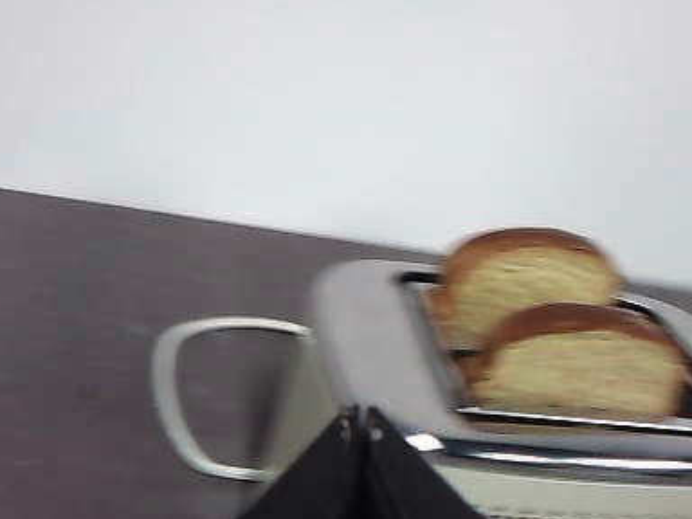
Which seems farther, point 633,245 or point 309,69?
point 633,245

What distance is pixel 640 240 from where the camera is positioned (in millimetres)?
918

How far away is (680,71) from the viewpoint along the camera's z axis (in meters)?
0.81

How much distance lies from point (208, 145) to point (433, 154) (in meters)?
0.22

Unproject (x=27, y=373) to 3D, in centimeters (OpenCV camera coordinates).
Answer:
(-22.0, 7.9, 57.1)

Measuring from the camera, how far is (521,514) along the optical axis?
35.7 cm

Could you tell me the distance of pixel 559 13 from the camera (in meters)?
0.76

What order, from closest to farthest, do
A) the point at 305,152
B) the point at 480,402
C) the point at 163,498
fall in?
the point at 480,402, the point at 163,498, the point at 305,152

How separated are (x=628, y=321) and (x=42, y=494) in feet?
1.14

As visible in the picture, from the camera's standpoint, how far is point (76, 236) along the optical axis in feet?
2.41

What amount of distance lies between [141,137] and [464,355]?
48.7 cm

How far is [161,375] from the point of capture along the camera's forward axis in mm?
599

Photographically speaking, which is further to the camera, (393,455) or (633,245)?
(633,245)

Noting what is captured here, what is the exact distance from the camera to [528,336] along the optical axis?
35.5 centimetres

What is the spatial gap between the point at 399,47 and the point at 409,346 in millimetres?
446

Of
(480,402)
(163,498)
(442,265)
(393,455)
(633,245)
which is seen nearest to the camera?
(393,455)

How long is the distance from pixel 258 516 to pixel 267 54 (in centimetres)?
69.3

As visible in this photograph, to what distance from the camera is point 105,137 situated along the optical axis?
30.35 inches

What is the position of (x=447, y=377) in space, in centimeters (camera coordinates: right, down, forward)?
(4.6, 5.4, 37.1)

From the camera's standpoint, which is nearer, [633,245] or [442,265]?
[442,265]

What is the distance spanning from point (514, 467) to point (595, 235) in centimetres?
61.2

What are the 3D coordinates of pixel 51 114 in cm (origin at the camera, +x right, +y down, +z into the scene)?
(-26.7, -13.2, 75.1)

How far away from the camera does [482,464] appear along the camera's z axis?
1.108ft
